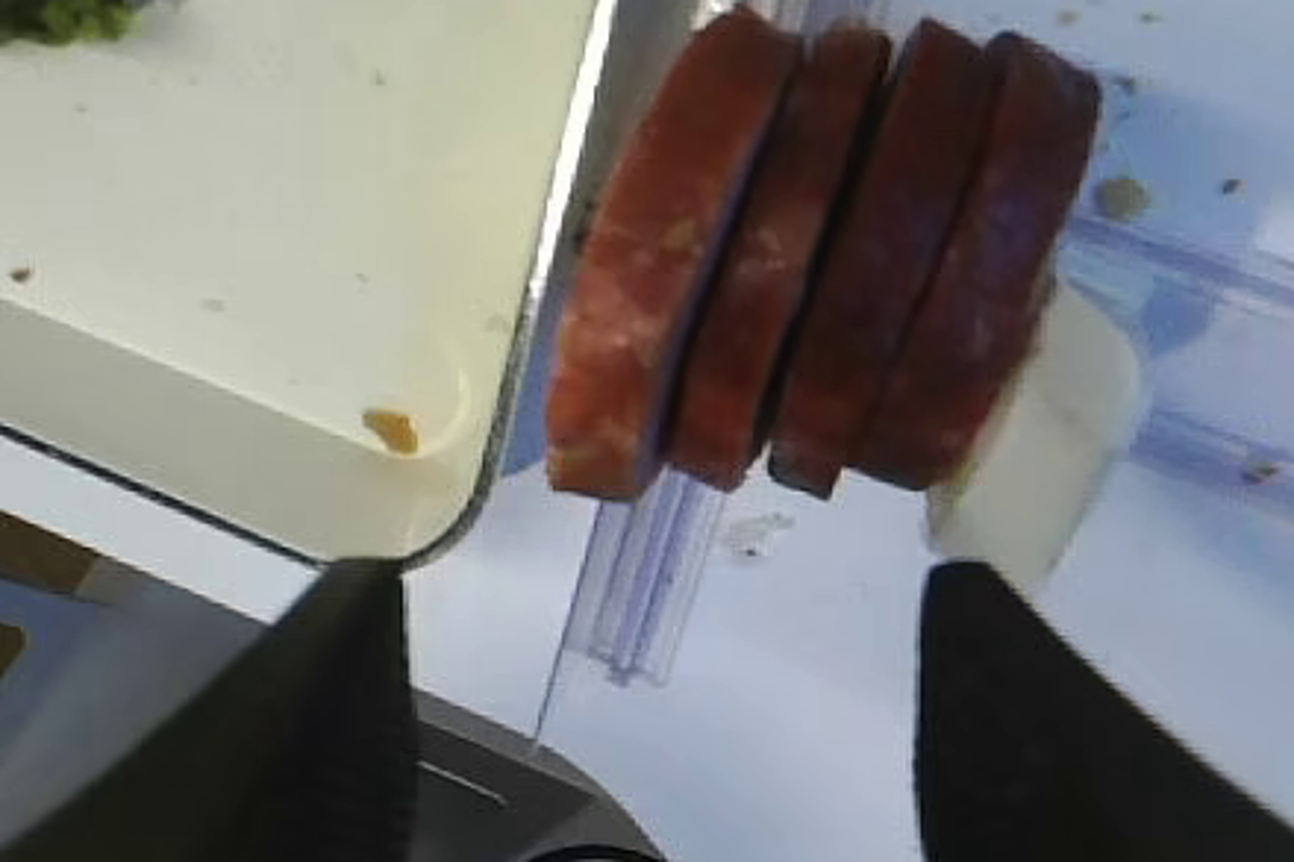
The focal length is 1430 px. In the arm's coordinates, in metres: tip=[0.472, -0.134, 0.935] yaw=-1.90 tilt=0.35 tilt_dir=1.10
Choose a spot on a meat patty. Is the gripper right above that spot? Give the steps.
Meat patty: pixel (674, 189)
Going straight down, the gripper lands at: (828, 401)
Gap right in the image ≈ -0.016 m
Gap up in the image ≈ 0.028 m
Image right, in the arm's axes = (cos(yaw), sin(yaw)) = (cos(-1.90), sin(-1.90)) = (-0.323, -0.946)
Image up, in the arm's axes = (-sin(yaw), cos(yaw)) = (0.946, -0.323)
Move = gap right × image right + gap up × image up = -0.016 × (-0.323, -0.946) + 0.028 × (0.946, -0.323) = (0.032, 0.006) m
New position = tip + move = (0.472, -0.134) + (0.032, 0.006) = (0.504, -0.128) m
Distance to move = √(0.032² + 0.006²) = 0.033 m
Lined up (within 0.02 m)? 0.033 ≥ 0.02, so no
